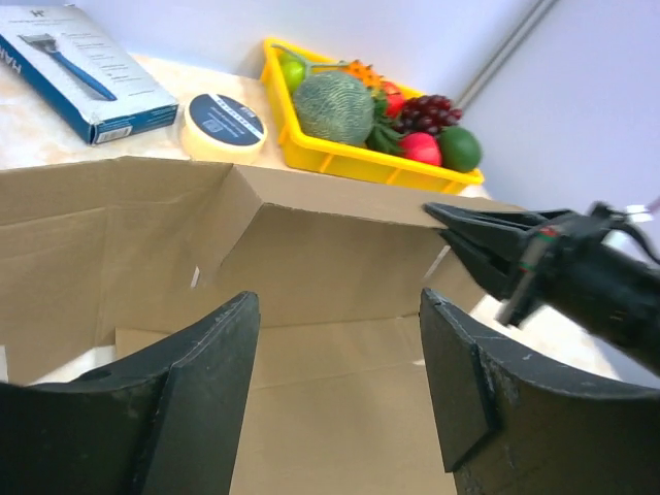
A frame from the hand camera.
Shifting the gripper to the camera's left: is that moving closer to the tape roll?
A. yes
B. no
A
To reach the tape roll from the image centre, should the gripper move towards or away from the image's left edge?
A. towards
B. away from
A
